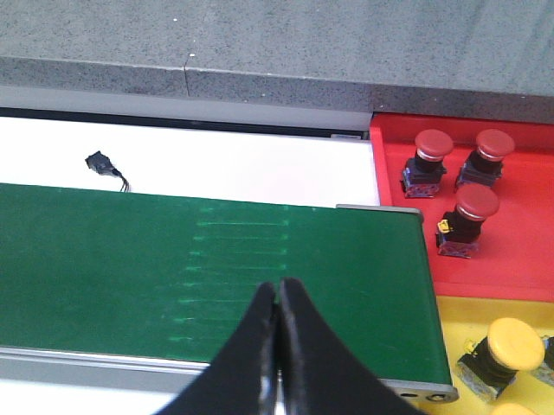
Ranking the objects by how close they appear to the image's bottom edge, closest first, does the yellow button located at [516, 346] rank above the red button located at [478, 201]?
Yes.
Could a small rightward step, from the camera's view, help line the gripper up with the red button located at [478, 201]?
Yes.
